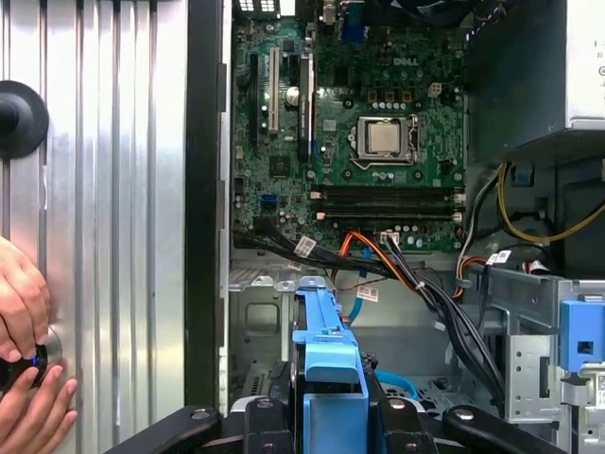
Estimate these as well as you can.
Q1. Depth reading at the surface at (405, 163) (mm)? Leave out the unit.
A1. 393

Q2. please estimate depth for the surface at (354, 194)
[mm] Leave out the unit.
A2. 387

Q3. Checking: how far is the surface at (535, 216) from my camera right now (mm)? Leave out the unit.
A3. 406

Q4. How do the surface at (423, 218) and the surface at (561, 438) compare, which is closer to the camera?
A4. surface at (561, 438)

